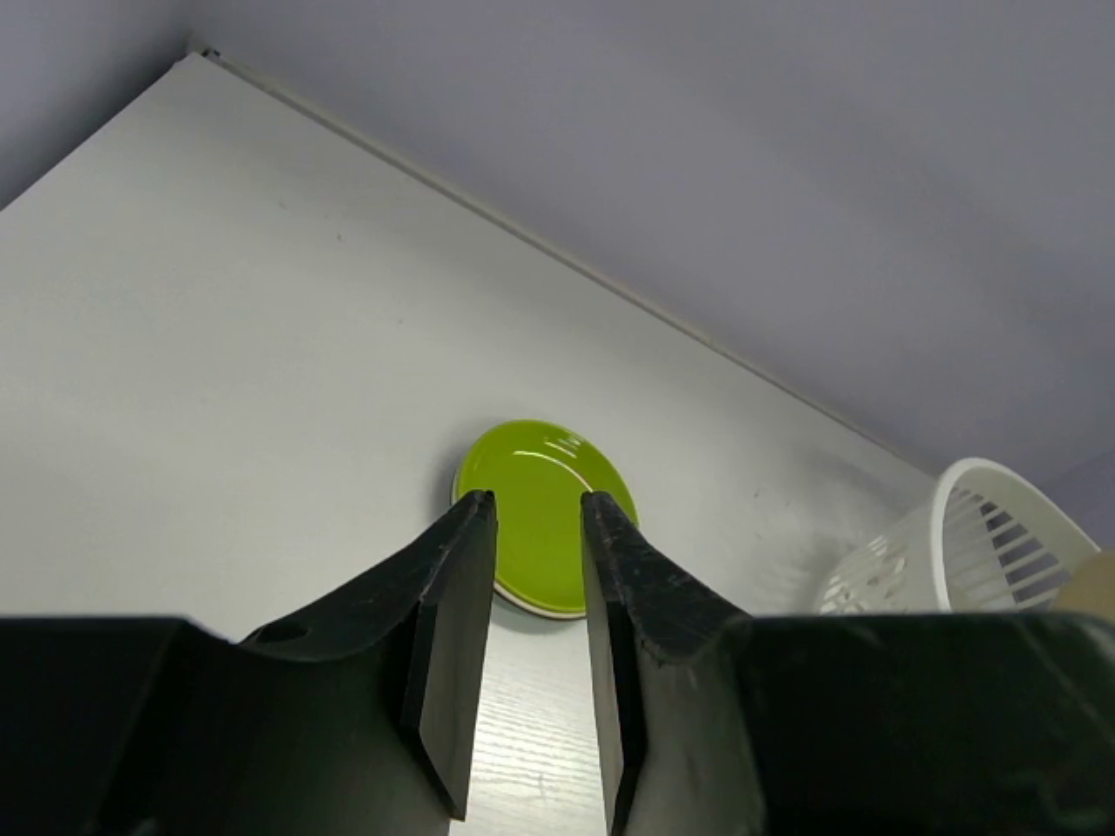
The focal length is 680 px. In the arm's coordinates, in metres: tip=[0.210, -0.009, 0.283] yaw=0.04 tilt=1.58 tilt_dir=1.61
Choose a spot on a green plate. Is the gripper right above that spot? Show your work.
Green plate: at (540, 465)
Going straight down, the gripper lands at: (263, 769)
Error right in the image ≈ 0.147 m
Error up in the image ≈ 0.233 m
Image right, in the arm's axes = (cos(yaw), sin(yaw)) = (cos(0.04), sin(0.04)) = (0.999, 0.040)
Image up, in the arm's axes = (-sin(yaw), cos(yaw)) = (-0.040, 0.999)
Move = error right × image right + error up × image up = 0.147 × (0.999, 0.040) + 0.233 × (-0.040, 0.999) = (0.138, 0.239) m
New position = tip + move = (0.210, -0.009) + (0.138, 0.239) = (0.348, 0.230) m
Length of the move = √(0.138² + 0.239²) = 0.276 m
Lined up (within 0.02 m)? 0.276 ≥ 0.02, so no
